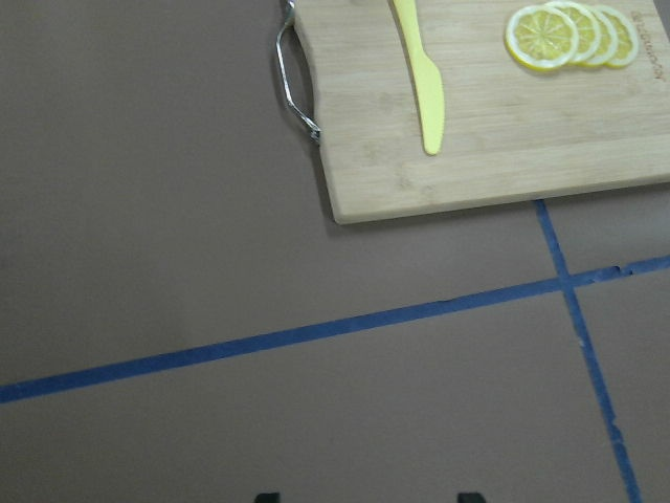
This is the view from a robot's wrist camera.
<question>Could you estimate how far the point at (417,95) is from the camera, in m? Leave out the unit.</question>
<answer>0.364</answer>
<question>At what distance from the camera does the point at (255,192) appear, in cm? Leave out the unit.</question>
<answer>34.0</answer>
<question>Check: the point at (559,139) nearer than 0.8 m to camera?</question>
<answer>Yes.</answer>
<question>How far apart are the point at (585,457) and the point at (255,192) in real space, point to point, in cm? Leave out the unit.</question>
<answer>29.2</answer>
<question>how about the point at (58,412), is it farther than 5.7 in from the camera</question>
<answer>Yes.</answer>
